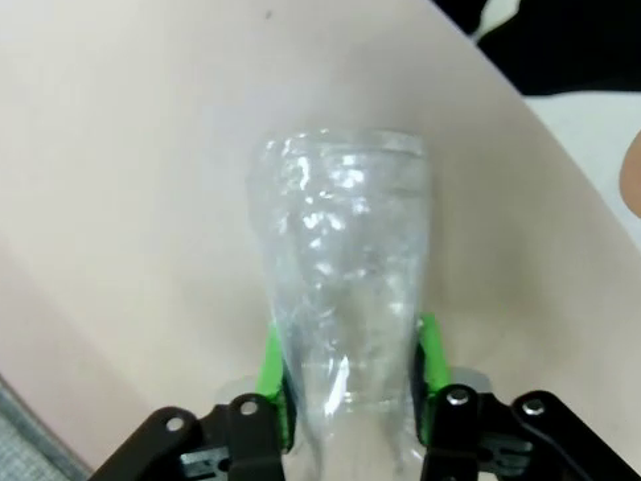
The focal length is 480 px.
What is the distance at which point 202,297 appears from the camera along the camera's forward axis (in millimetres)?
189

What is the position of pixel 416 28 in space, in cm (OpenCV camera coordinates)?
(3.5, -7.6, 16.0)

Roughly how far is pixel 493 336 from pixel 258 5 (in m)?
0.15

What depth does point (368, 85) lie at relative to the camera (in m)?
0.17

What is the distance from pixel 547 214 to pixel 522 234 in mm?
12

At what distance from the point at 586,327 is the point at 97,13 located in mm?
238

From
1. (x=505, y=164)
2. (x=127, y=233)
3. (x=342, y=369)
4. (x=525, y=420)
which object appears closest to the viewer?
(x=525, y=420)

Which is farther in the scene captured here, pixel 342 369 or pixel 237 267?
pixel 237 267

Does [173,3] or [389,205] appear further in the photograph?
[173,3]

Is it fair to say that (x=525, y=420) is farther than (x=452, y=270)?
No

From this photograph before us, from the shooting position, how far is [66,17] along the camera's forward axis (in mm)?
173

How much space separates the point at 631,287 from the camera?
168 millimetres

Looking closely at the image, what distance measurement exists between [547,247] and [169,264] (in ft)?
0.48

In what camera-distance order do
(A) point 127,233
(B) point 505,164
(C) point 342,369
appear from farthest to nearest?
(A) point 127,233 > (B) point 505,164 > (C) point 342,369

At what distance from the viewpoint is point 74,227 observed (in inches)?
7.49

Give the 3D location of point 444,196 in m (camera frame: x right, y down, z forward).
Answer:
(0.045, -0.016, 0.170)

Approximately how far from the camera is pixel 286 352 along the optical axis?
0.433ft

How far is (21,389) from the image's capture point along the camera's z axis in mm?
212

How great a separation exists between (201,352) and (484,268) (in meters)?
0.12

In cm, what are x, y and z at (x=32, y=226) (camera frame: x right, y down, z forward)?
(-13.0, -0.5, 19.3)

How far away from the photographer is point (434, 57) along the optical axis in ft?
0.53

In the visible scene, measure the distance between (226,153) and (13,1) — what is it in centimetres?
13.4

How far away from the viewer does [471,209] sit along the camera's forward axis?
6.70 inches
